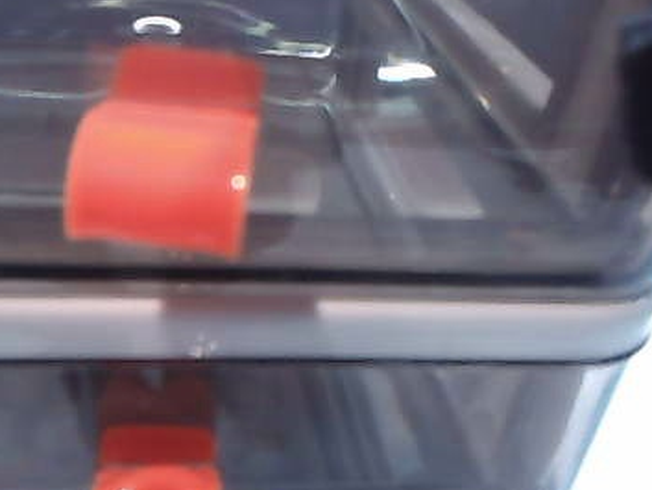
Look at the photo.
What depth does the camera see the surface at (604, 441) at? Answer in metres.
Depth: 0.391 m.
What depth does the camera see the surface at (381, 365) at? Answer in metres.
Depth: 0.108 m.
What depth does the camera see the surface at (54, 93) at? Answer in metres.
Depth: 0.084 m.
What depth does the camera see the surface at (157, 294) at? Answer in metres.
Depth: 0.096 m.
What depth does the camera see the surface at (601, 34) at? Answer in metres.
Depth: 0.091 m.
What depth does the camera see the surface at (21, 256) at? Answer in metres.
Depth: 0.092 m.
